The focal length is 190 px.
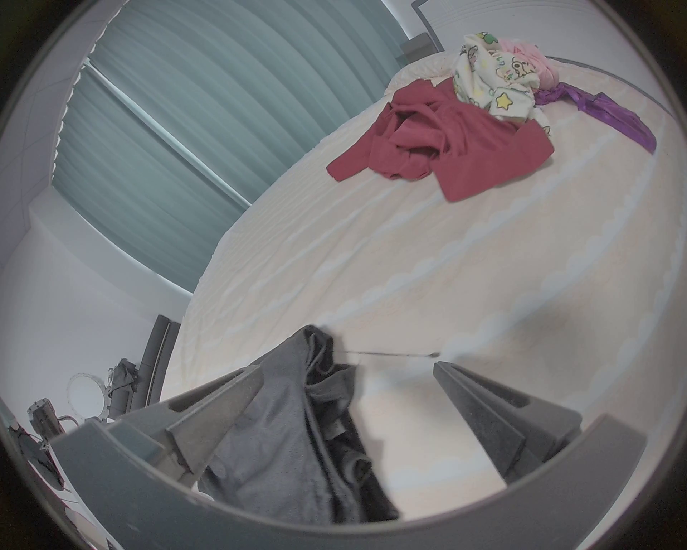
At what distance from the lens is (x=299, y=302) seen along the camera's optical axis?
0.796 feet

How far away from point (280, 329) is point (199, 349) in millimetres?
374

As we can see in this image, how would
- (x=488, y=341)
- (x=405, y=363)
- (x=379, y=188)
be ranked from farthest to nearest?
(x=379, y=188) → (x=405, y=363) → (x=488, y=341)

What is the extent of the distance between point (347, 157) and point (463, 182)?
25.3 centimetres

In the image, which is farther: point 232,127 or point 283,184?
point 232,127

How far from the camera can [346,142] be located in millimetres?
570

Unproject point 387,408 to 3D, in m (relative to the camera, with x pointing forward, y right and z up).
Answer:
(0.118, 0.033, -0.099)

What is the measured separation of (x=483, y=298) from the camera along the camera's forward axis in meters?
0.117

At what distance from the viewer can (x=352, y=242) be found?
0.791 feet

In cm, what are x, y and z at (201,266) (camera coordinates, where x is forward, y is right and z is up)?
(176.3, -157.9, 9.9)

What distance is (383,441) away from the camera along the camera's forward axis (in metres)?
0.105

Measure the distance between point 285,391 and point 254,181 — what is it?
1583mm

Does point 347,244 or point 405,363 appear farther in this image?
point 347,244

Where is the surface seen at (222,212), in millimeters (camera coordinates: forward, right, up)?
(1414, -1066, 558)

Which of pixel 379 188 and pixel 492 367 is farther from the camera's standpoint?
pixel 379 188

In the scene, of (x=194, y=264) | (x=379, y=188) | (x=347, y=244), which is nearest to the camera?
(x=347, y=244)

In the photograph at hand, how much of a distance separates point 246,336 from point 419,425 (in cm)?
28.6

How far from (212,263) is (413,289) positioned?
1171 mm

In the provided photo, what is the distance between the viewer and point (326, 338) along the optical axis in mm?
173

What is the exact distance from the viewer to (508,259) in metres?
0.116

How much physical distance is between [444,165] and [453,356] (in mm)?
174

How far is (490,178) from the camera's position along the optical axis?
0.463 feet

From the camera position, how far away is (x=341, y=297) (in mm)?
203
